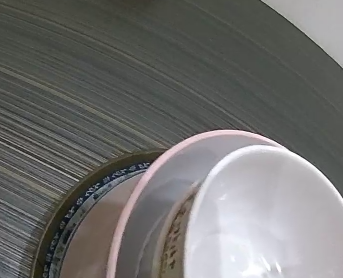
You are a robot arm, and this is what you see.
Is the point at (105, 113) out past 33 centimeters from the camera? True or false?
false
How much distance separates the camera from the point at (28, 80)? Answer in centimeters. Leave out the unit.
22.5
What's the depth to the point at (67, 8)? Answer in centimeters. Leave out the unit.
28.4
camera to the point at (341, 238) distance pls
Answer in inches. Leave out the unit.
5.4
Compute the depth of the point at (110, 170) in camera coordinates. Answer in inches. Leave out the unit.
7.1
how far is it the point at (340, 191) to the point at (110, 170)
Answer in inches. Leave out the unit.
11.3
